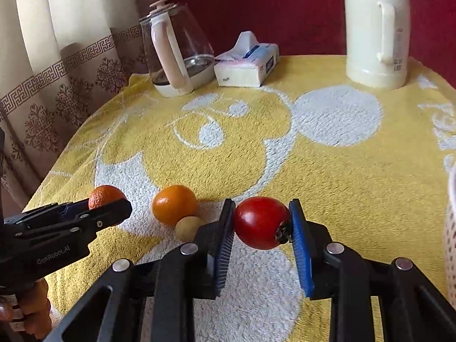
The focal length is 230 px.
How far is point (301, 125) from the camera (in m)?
0.297
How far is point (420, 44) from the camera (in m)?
0.653
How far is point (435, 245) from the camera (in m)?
0.140
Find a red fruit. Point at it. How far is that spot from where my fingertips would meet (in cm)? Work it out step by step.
Where the fingertips would meet: at (261, 212), depth ~ 12.9 cm
Red fruit: at (259, 218), depth ~ 10.8 cm
Forward = object depth - fingertip depth = 10.8 - 12.9 = -2.1 cm
Right of the fingertips ~ -0.1 cm
Down from the fingertips ~ -0.3 cm
Straight-line distance = sqrt(forward**2 + right**2 + down**2) = sqrt((-2.1)**2 + (-0.1)**2 + (-0.3)**2) = 2.1 cm
